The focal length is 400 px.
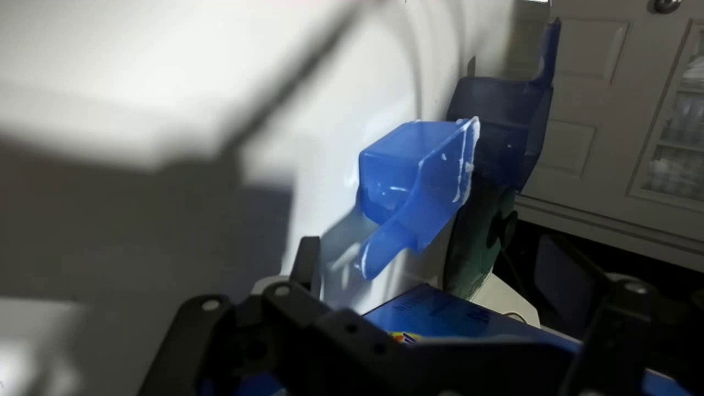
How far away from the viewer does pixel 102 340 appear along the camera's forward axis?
0.127 metres

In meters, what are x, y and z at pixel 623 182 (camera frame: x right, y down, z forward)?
(1.011, -0.067, 1.521)

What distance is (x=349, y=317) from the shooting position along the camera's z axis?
96 mm

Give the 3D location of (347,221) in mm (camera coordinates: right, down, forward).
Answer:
(-4, 12, 234)

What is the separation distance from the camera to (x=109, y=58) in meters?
0.108

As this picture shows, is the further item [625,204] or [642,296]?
[625,204]

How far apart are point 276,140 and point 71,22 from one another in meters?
0.080

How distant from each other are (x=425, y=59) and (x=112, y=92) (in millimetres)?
197

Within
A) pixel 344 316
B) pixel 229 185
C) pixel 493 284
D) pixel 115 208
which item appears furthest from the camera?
pixel 493 284

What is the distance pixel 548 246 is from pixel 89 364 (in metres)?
0.162

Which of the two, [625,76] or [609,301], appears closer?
[609,301]

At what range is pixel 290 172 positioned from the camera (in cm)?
18.1

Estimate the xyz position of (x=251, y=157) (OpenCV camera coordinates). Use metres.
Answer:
(-0.041, -0.017, 0.159)

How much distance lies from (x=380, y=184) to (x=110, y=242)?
0.447ft

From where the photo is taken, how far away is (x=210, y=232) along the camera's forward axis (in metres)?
0.152

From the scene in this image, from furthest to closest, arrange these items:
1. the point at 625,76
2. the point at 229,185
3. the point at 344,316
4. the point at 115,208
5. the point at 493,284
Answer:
the point at 625,76, the point at 493,284, the point at 229,185, the point at 115,208, the point at 344,316

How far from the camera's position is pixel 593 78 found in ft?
4.739

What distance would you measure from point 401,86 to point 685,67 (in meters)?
1.546

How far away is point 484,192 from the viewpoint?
1.478 ft

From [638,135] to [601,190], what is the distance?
0.234 m

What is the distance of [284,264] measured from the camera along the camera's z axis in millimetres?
195

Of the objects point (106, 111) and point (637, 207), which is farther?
point (637, 207)

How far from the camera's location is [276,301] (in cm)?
11.0
